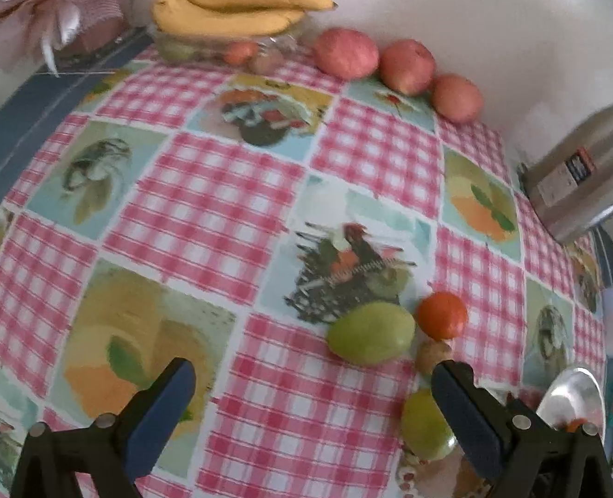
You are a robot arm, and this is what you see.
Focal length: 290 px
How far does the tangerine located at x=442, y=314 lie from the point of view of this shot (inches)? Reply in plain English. The z-distance from the camera to the tangerine located at x=442, y=314 is 7 inches.
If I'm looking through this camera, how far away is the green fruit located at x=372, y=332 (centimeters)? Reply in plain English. The green fruit located at x=372, y=332 lies at roughly 15 centimeters from the camera.
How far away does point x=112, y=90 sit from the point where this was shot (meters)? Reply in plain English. In this image, the depth of point x=112, y=90 is roughly 0.24 meters.
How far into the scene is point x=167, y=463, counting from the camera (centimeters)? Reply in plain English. The camera sees point x=167, y=463 at a depth of 12 centimeters.
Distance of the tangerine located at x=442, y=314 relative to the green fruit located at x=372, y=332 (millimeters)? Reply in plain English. The actual distance between the green fruit located at x=372, y=332 and the tangerine located at x=442, y=314 is close to 57 millimeters.
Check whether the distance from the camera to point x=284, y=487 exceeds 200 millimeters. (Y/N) N
